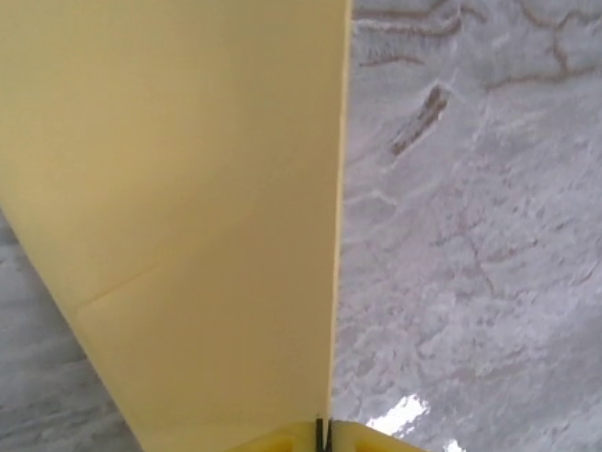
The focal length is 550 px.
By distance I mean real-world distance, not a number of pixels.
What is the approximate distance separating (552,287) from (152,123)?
11.2 cm

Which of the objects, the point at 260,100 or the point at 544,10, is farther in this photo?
the point at 544,10

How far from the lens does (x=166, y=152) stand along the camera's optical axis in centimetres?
11.6

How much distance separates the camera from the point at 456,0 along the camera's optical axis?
0.480 ft

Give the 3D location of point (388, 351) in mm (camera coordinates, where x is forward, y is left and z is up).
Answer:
(129, -21, -30)

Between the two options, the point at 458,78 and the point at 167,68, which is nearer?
the point at 167,68

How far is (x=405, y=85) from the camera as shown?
0.138 m

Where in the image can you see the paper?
[170, 164]

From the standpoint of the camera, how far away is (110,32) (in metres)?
0.114

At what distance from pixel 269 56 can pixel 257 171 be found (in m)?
0.027

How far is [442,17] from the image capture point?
5.68 inches

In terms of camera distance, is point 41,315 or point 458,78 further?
point 458,78

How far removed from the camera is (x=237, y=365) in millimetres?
117

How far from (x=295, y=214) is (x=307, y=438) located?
0.056 meters

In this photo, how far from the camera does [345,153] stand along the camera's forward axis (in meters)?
0.131

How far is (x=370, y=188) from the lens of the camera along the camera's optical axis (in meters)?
0.132

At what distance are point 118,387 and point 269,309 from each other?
35 mm

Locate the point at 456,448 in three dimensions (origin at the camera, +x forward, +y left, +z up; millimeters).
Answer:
(132, -39, -55)
